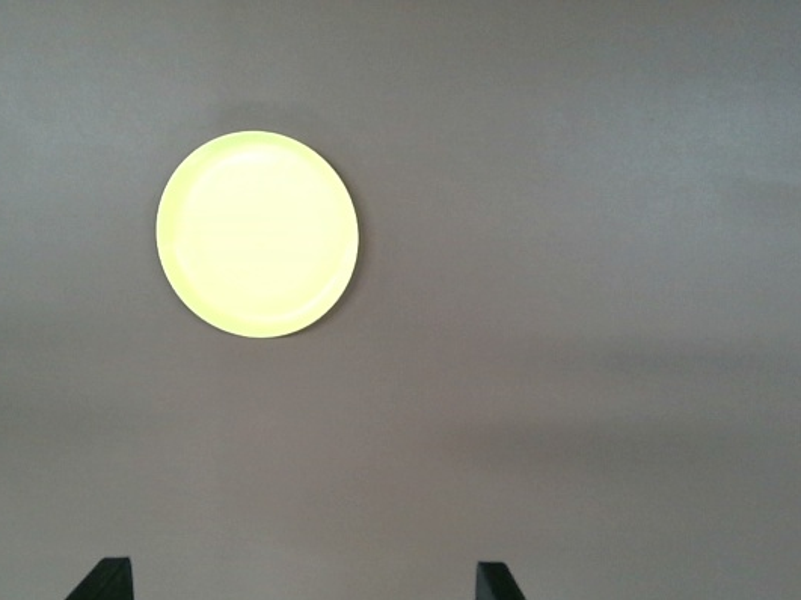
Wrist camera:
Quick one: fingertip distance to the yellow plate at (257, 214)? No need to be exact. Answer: About 0.43 metres.
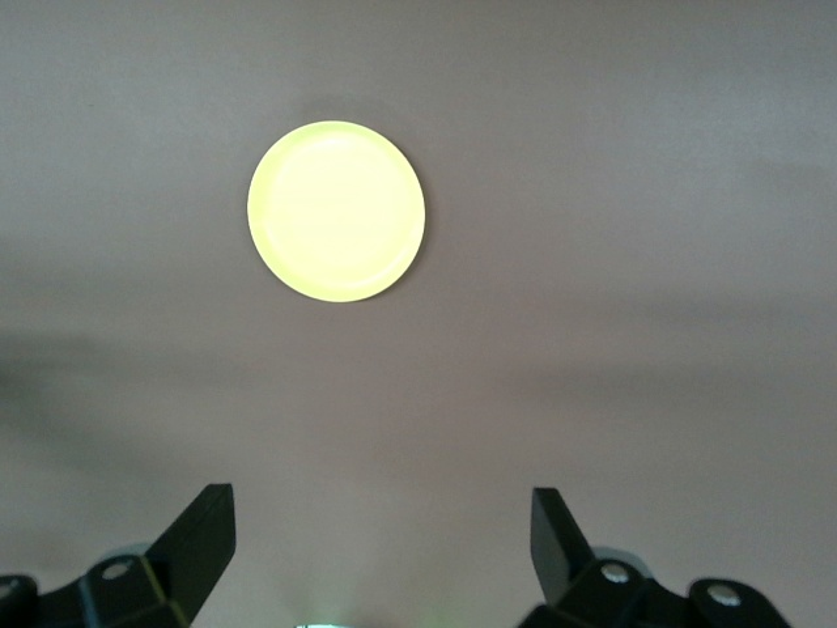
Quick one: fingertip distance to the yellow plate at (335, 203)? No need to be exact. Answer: About 0.42 metres.
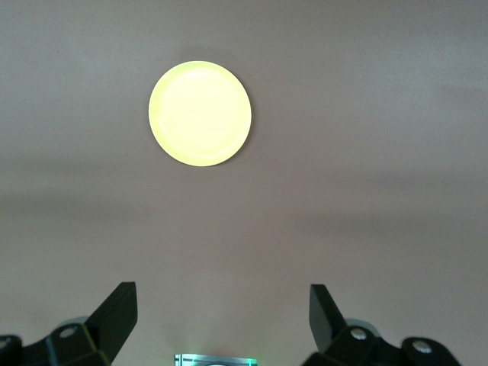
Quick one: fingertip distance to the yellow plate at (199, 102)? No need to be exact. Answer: About 0.43 metres.
